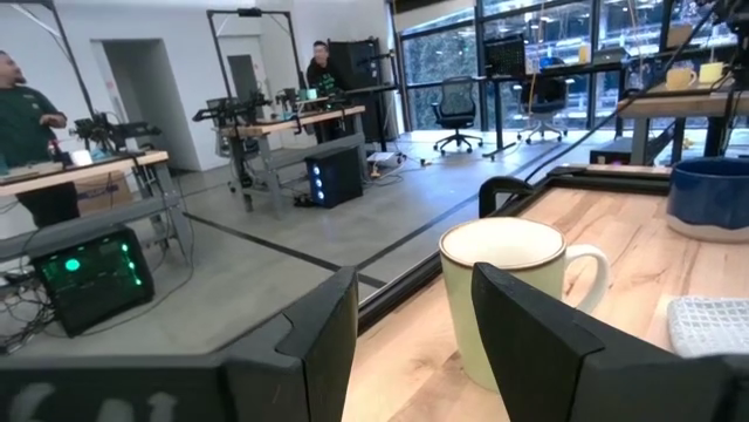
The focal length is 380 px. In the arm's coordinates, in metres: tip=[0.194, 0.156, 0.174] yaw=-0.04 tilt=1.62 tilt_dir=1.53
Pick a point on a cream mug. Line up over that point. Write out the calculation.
Cream mug: pixel (521, 245)
Spot straight below the gripper: below the image
Gap right in the image ~ 0.088 m
Gap up in the image ~ 0.163 m
Image right, in the arm's axes = (cos(yaw), sin(yaw)) = (cos(-0.04), sin(-0.04)) = (0.999, -0.040)
Image up, in the arm's axes = (-sin(yaw), cos(yaw)) = (0.040, 0.999)
Move = gap right * image right + gap up * image up = 0.088 * (0.999, -0.040) + 0.163 * (0.040, 0.999) = (0.094, 0.159) m
Goal = tip + move = (0.194, 0.156) + (0.094, 0.159) = (0.288, 0.315) m
Length of the move = sqrt(0.094**2 + 0.159**2) = 0.185 m
Already lined up (within 0.02 m)? 0.185 >= 0.02, so no
